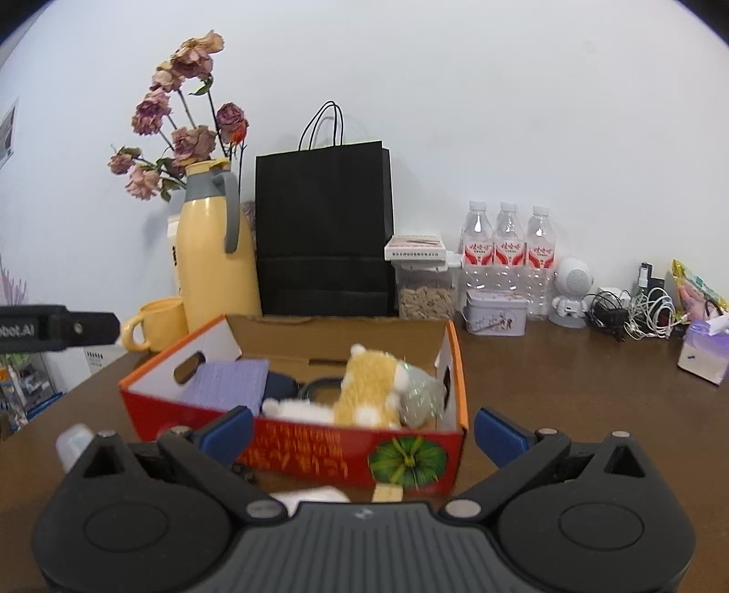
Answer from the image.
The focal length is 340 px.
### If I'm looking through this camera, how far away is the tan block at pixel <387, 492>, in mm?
approx. 242 millimeters

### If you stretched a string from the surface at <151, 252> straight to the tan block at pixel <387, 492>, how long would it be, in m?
approx. 0.919 meters

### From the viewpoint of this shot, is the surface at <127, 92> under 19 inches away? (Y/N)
N

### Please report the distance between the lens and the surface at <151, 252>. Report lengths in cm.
approx. 81.3 centimeters

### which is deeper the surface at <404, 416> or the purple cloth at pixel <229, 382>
the purple cloth at pixel <229, 382>

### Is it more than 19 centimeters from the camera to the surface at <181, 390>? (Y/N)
Y

